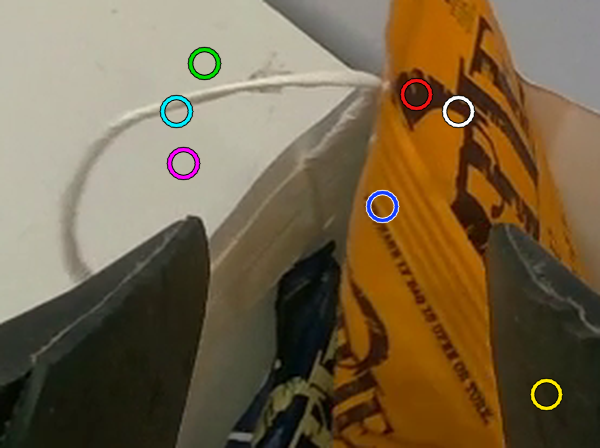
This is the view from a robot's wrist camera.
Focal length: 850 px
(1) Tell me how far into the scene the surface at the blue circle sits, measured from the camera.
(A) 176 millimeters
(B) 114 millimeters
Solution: A
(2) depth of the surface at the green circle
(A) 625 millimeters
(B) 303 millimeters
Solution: A
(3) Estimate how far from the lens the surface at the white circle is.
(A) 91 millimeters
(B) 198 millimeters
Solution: B
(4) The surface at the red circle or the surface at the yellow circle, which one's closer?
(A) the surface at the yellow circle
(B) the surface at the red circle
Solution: A
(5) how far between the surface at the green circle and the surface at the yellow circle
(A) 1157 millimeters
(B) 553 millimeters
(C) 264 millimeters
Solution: B
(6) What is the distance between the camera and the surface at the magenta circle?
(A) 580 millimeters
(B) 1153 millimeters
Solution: A
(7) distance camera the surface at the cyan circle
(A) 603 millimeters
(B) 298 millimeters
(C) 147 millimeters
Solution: A
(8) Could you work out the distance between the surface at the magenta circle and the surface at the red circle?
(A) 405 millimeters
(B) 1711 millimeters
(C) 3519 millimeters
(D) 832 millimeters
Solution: A
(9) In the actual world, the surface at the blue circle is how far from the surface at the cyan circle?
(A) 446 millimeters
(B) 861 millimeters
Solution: A
